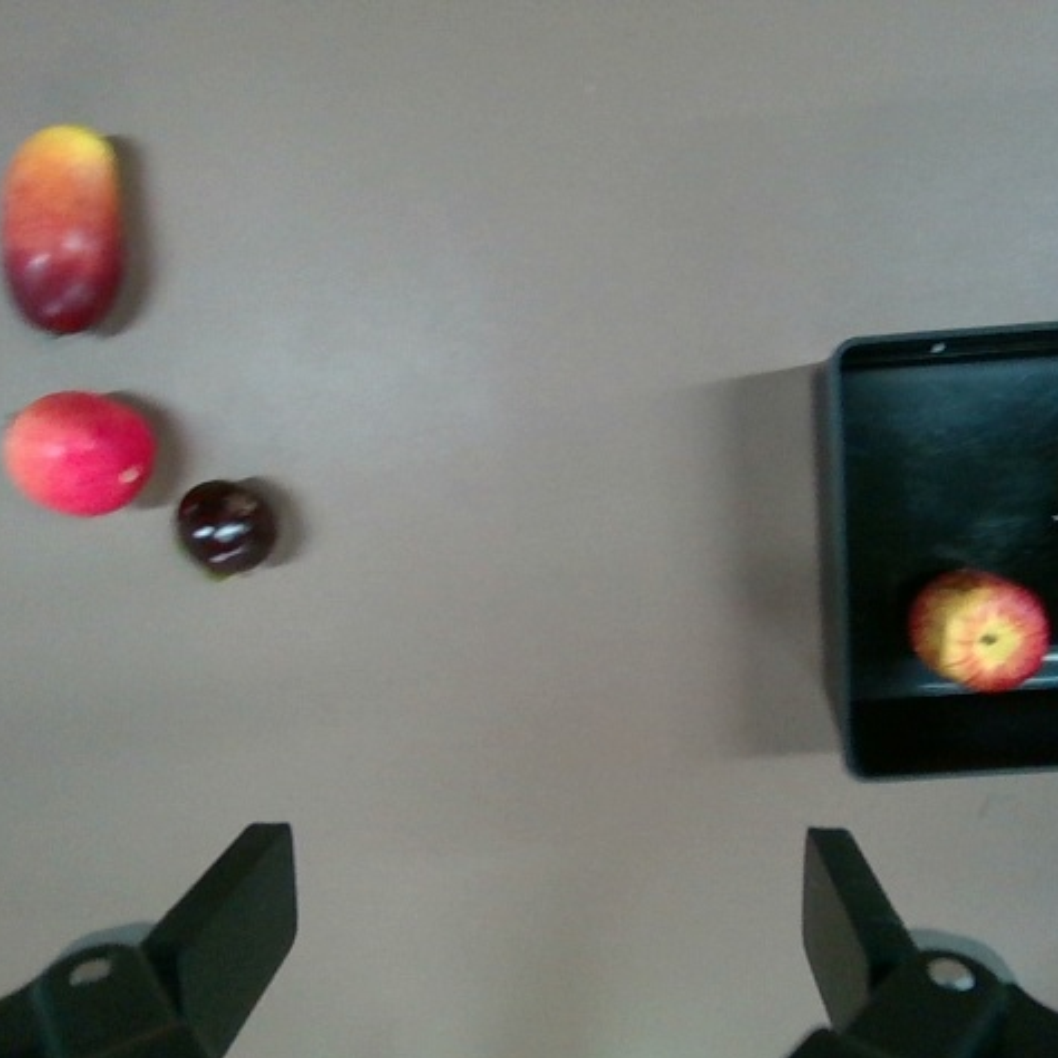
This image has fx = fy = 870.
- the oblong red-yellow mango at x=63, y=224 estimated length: 4.7 in
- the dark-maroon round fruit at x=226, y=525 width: 2.4 in
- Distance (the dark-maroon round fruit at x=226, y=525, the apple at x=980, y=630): 17.8 in
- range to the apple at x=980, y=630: 19.5 in
